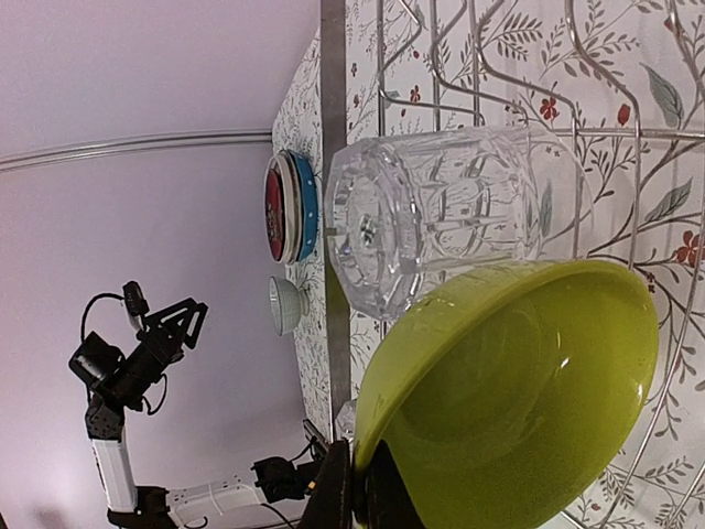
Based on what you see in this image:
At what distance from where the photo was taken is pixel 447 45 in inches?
9.51

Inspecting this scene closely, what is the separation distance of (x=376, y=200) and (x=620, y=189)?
0.12m

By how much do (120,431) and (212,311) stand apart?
39.1cm

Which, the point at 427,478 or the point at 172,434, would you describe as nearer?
the point at 427,478

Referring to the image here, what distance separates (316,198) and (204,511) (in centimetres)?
61.3

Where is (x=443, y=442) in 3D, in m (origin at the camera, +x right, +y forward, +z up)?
(0.037, 0.141, -0.074)

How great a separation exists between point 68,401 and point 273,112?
0.85m

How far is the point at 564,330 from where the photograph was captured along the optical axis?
0.13m

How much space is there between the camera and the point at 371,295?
0.13m

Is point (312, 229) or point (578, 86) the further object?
point (312, 229)

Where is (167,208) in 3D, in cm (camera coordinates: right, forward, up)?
(-44.5, 81.7, 12.8)

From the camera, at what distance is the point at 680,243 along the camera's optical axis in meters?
0.12

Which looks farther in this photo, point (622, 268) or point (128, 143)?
point (128, 143)

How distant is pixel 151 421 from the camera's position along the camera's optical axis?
0.75m

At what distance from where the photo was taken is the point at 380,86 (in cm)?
34.6

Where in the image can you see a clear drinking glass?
(441, 215)

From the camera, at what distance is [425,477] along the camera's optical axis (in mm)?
132

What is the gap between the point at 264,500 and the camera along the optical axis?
0.60 meters
